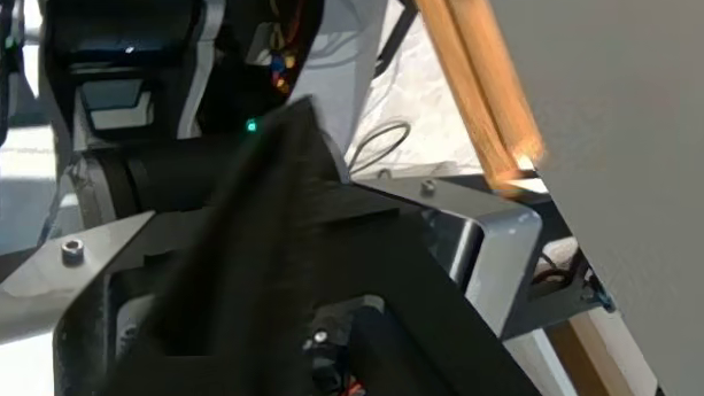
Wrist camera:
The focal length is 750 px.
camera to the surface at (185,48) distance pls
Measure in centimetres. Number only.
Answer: 73.5
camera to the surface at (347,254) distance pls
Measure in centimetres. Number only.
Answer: 44.1
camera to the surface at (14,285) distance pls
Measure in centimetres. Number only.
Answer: 38.4
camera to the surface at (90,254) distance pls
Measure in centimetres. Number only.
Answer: 40.7
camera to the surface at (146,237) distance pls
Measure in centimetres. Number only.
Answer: 42.3
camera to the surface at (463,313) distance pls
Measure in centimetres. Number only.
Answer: 41.4
